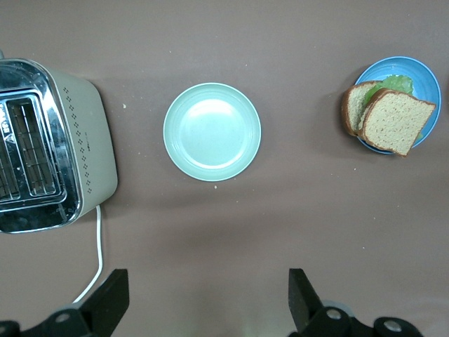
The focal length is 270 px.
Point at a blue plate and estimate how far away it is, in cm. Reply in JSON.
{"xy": [212, 133], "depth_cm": 57.0}
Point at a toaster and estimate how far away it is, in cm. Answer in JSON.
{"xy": [58, 171], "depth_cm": 39.5}
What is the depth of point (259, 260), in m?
0.63
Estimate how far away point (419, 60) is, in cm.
57.4
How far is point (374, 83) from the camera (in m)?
0.54
